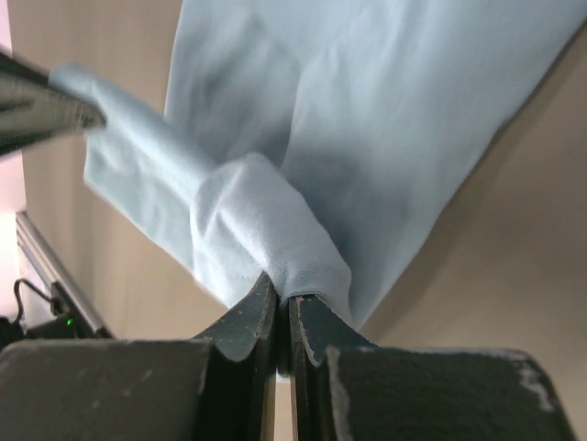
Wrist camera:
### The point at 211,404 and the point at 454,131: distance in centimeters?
15.7 centimetres.

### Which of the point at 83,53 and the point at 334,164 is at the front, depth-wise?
The point at 334,164.

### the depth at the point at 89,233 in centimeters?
48.1 centimetres.

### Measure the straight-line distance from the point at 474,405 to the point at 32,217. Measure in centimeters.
79.0 centimetres.

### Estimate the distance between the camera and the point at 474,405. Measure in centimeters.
3.1 centimetres.

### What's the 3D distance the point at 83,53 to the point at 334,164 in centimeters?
34.8 centimetres.

